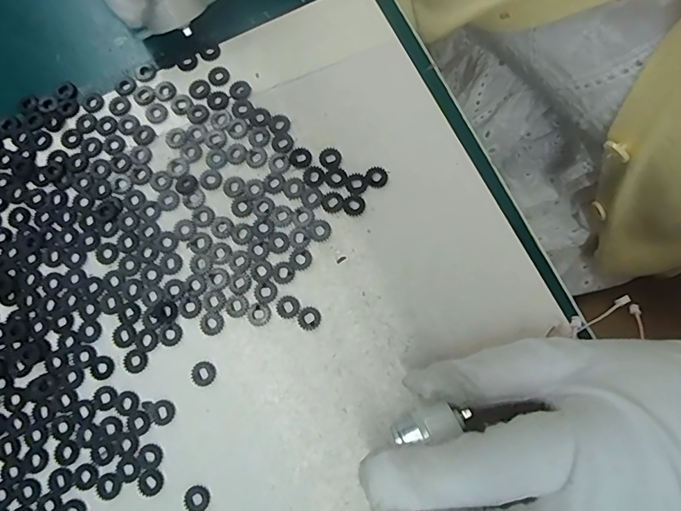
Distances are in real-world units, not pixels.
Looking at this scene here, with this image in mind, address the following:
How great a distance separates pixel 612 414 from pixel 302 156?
0.539 ft

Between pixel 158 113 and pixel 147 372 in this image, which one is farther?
pixel 158 113

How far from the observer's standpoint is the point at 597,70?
0.636 feet

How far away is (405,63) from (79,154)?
0.171 meters

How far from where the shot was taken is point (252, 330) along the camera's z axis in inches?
8.20

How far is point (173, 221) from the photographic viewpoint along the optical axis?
21.9 centimetres

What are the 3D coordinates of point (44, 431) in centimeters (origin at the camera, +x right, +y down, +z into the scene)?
(-13.1, 7.8, 20.1)

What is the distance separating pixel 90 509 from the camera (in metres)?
0.193

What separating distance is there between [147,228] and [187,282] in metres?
0.034

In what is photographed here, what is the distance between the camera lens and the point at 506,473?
5.83 inches

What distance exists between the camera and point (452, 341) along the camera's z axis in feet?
0.668

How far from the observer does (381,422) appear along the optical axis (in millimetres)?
199

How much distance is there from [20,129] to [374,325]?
0.203m

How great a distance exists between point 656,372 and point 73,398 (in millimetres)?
235

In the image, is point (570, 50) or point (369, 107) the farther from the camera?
point (369, 107)

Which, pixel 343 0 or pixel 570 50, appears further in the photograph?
pixel 343 0

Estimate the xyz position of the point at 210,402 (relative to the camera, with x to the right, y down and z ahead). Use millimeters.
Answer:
(-58, 65, 202)

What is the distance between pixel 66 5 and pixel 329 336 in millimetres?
228

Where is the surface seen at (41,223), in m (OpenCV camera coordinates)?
(-0.145, -0.015, 0.220)

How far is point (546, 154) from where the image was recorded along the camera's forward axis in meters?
0.291

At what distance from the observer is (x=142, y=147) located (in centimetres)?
22.6
